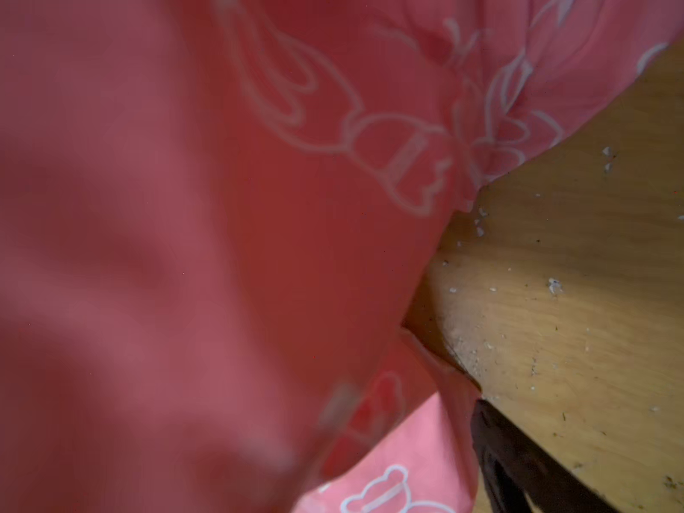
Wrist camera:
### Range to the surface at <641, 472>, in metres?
about 0.168 m

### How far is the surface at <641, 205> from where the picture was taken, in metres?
about 0.151 m

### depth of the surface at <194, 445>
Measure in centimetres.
about 6.5 cm

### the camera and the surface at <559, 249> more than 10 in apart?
no

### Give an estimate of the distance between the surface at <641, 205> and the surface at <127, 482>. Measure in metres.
about 0.224 m

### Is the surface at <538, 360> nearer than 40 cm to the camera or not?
yes

